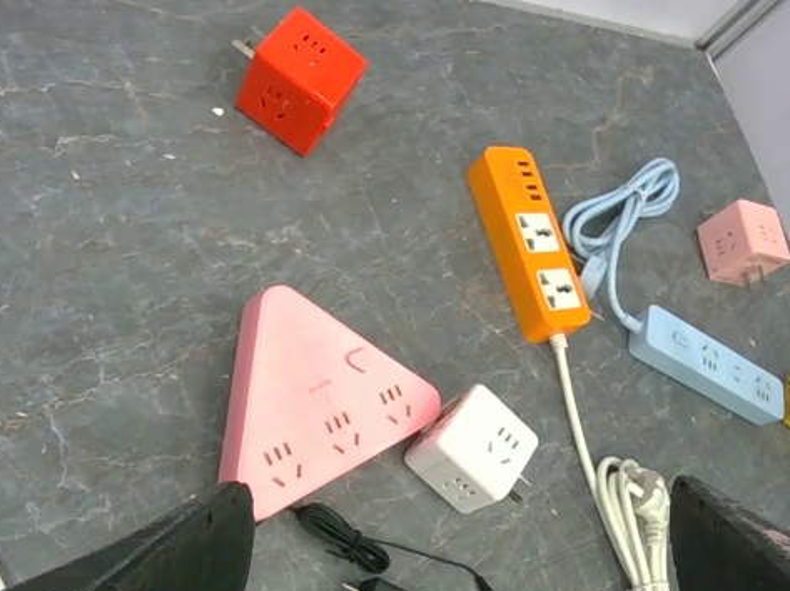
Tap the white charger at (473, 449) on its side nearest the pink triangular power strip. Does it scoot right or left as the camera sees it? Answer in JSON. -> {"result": "right"}
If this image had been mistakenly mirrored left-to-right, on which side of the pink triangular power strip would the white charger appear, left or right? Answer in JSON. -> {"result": "left"}
